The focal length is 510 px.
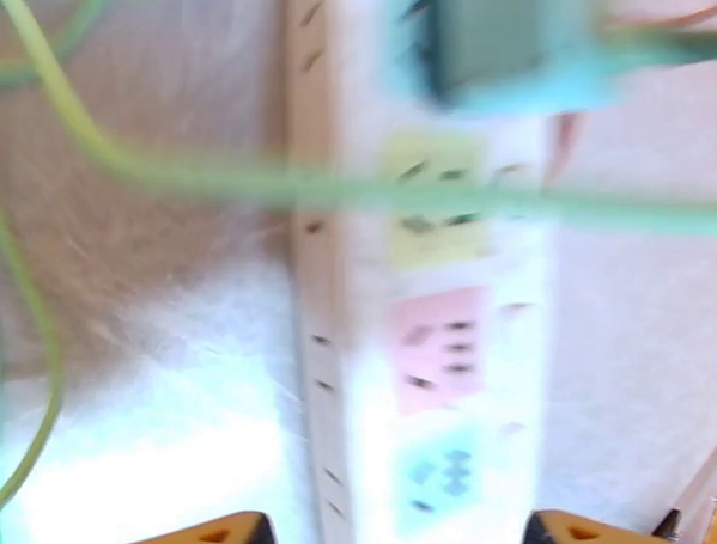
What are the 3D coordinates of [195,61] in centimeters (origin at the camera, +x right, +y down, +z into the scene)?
(-4.3, -5.5, 11.8)

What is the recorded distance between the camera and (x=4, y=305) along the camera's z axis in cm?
10.1

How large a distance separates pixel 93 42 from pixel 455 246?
0.363 feet

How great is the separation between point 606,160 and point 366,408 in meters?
0.173

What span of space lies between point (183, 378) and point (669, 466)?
40.7cm

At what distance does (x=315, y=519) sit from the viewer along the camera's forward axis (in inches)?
6.25

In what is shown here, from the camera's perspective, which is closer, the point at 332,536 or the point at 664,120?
the point at 332,536

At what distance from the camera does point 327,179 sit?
0.117 meters

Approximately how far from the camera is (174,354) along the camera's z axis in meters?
0.127

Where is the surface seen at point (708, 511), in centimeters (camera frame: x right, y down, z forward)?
(47.0, 32.8, 49.3)

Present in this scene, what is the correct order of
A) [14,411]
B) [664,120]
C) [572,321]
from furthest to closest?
[664,120], [572,321], [14,411]

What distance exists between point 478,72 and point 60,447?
0.141 meters

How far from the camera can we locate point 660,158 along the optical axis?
9.84 inches

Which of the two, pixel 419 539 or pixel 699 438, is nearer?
pixel 419 539

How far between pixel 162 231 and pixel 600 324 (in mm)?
210

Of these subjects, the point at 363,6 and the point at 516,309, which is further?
the point at 516,309

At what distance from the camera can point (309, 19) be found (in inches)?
4.56

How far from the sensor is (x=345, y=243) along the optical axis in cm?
11.6

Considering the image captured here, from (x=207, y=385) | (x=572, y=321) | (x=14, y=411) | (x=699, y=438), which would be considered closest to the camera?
(x=14, y=411)

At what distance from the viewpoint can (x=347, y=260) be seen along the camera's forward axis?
0.385 feet

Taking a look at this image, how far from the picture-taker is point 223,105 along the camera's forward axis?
12.4 centimetres

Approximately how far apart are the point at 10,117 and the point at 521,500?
0.205 m

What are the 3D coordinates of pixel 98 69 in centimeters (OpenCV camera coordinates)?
(-6.6, -5.0, 10.5)
